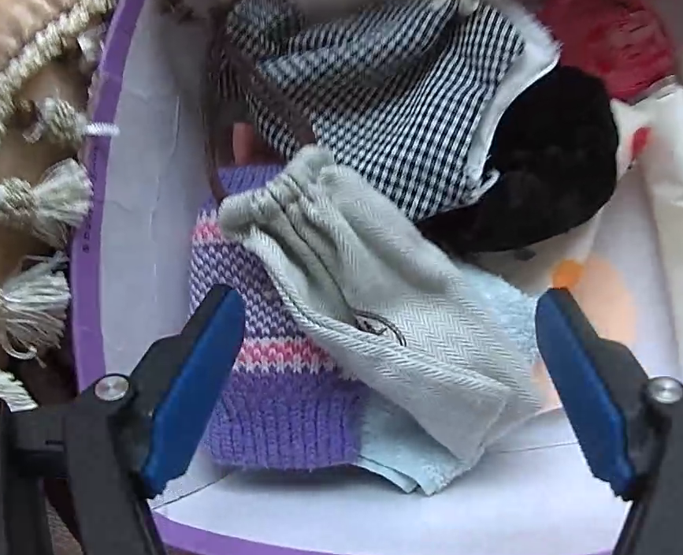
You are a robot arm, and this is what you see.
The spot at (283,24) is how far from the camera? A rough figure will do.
From where the picture was taken, the spot at (283,24) is about 0.19 m away.
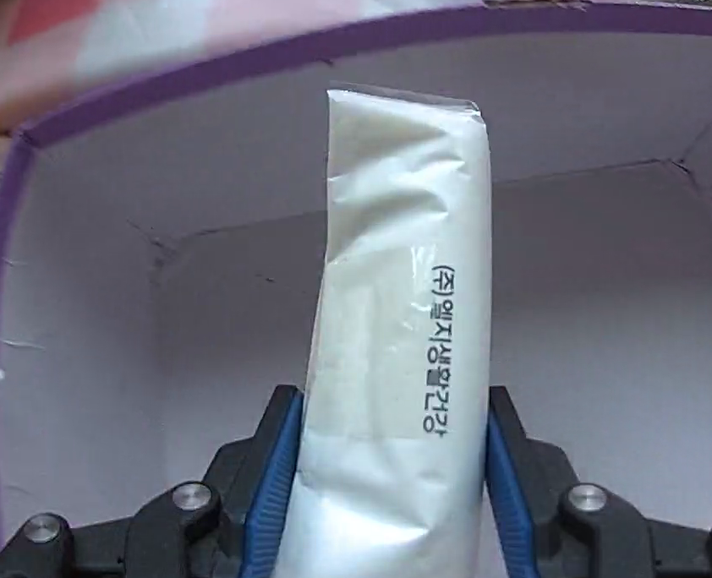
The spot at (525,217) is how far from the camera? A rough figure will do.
From where the picture was taken, the spot at (525,217) is about 0.24 m away.
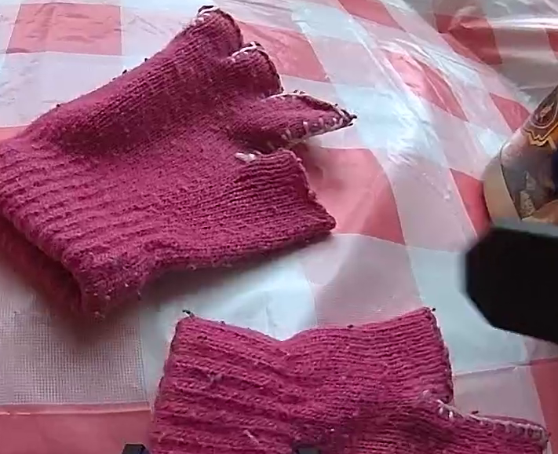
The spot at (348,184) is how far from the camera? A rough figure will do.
From where the picture was taken, the spot at (348,184) is about 0.21 m away.
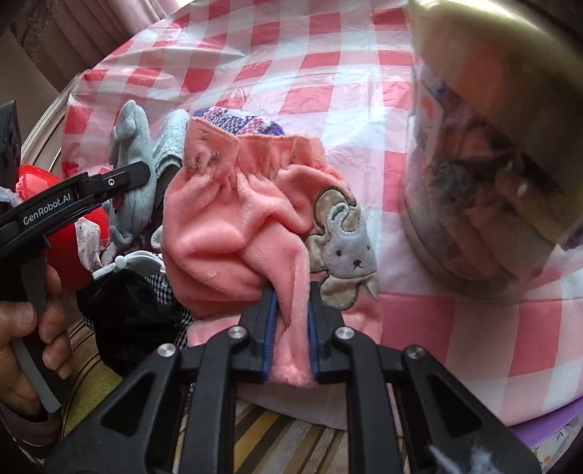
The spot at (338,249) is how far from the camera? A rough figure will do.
From where the picture was taken, the spot at (338,249) is about 0.12 m away.
